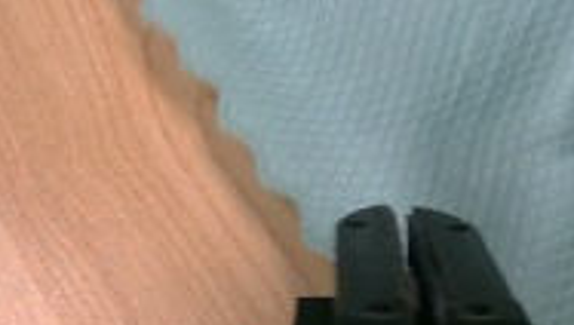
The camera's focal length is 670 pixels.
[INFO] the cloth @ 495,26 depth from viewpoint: 13 centimeters
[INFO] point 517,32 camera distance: 12 centimeters
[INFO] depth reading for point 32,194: 14 centimeters
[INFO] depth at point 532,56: 12 centimeters
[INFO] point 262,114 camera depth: 13 centimeters
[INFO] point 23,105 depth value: 14 centimeters
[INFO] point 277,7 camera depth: 15 centimeters
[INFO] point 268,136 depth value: 13 centimeters
